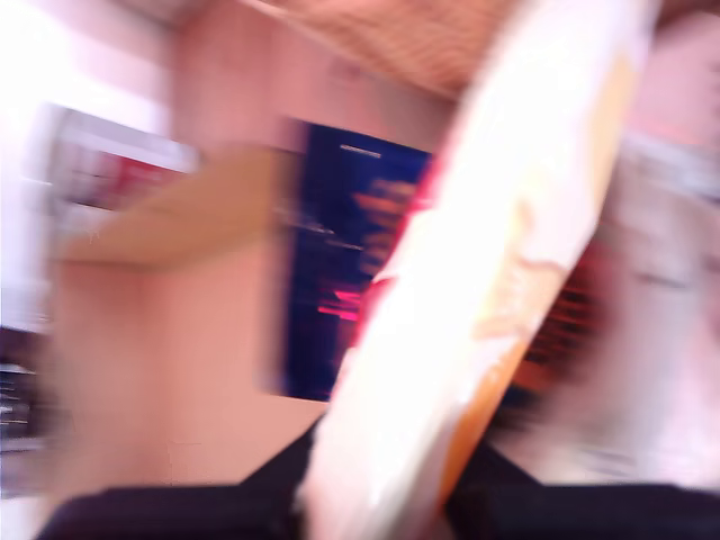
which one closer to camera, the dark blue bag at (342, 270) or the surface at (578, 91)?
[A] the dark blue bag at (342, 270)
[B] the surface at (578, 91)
B

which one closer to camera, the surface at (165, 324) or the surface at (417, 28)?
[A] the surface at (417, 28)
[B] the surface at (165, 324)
A

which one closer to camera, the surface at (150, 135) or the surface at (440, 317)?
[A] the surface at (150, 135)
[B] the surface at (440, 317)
B

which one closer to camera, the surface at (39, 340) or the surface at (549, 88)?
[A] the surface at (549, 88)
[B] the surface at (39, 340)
A

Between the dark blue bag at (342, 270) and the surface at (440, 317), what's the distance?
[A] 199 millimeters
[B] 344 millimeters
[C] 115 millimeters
C

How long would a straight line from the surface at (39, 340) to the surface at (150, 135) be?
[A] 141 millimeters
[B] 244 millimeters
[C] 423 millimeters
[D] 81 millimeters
B

